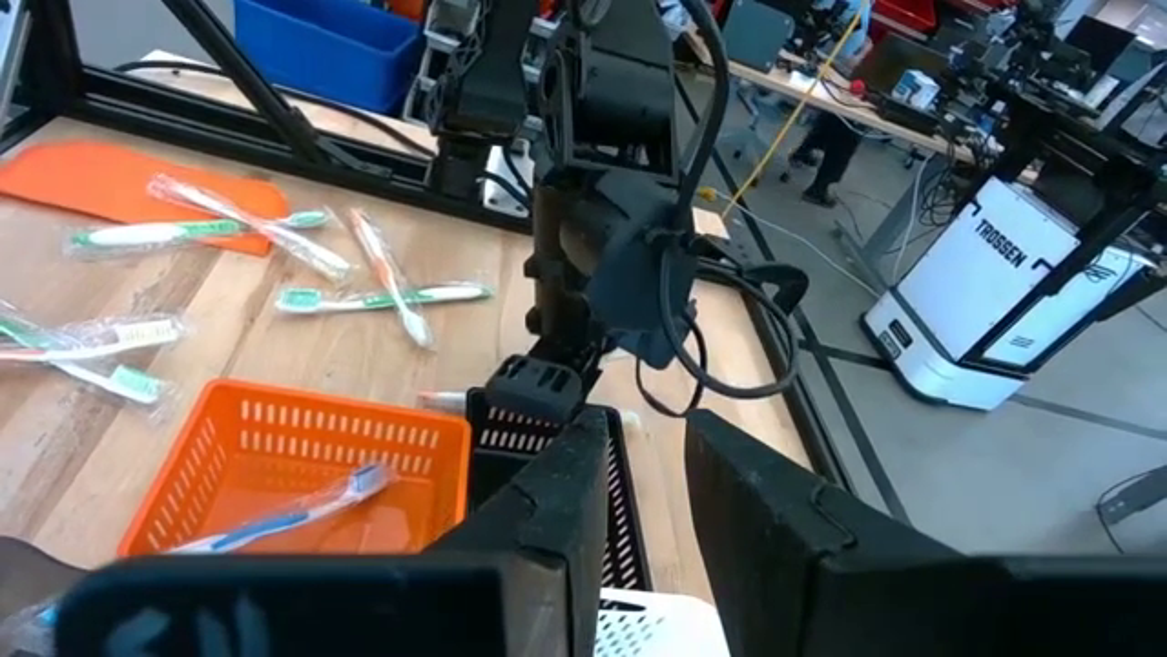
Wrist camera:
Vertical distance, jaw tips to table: 0.281 meters
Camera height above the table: 0.359 meters
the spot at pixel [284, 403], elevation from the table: 0.048 meters
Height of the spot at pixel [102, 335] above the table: 0.016 meters
